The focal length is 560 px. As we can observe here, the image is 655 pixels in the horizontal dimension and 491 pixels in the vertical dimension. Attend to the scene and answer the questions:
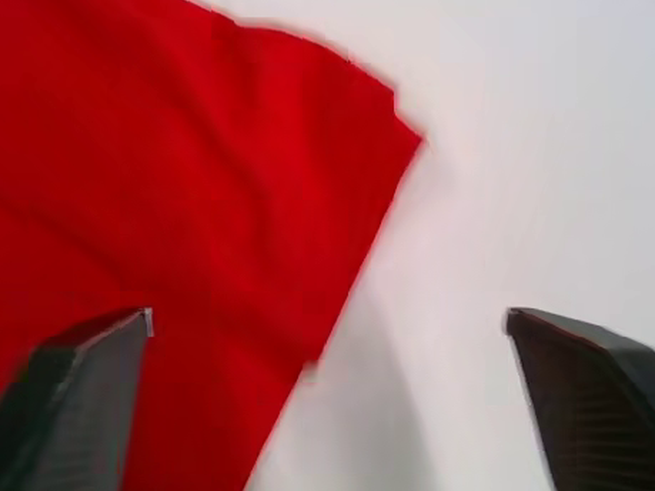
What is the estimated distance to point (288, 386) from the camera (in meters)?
0.13

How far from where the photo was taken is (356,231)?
0.14 metres

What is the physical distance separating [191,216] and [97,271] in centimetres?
2.4

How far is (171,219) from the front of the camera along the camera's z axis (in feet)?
0.42

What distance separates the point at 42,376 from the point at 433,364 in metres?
0.09

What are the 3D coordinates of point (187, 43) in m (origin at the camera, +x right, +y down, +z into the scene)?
(-0.038, -0.055, 0.151)

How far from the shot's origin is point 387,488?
126 millimetres

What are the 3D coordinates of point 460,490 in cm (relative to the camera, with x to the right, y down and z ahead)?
(3.1, 5.6, 12.7)

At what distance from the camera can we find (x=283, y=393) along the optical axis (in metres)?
0.13

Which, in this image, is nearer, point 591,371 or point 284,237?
point 591,371

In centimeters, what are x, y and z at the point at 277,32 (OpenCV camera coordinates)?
(-1.4, -6.0, 15.7)

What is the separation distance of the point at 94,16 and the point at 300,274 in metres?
0.09

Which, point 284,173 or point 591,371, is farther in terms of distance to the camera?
point 284,173

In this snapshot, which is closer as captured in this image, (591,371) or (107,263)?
(591,371)

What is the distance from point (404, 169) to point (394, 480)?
0.08m

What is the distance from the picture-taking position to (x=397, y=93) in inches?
6.41

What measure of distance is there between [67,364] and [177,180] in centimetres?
7.2

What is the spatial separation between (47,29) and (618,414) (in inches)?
6.02

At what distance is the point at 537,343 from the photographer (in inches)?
3.60

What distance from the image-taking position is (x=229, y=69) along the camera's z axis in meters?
0.15

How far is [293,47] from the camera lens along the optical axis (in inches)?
6.12
